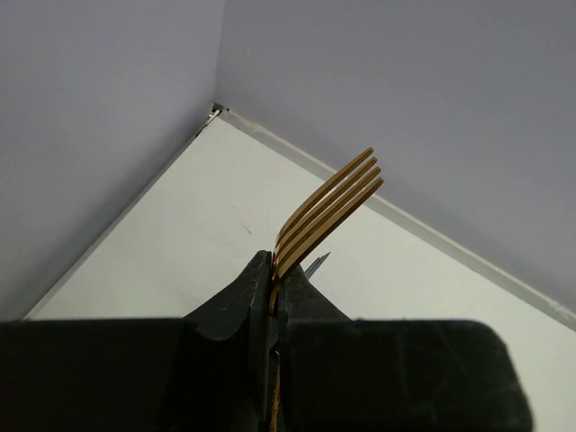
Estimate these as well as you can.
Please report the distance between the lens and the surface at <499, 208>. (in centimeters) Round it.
46 cm
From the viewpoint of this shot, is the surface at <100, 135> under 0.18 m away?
no
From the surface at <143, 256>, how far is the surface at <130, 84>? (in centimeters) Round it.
18 cm
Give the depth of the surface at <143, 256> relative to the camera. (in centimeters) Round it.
39 cm
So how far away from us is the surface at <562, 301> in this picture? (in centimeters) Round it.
54 cm
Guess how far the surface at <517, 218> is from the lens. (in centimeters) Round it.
46 cm
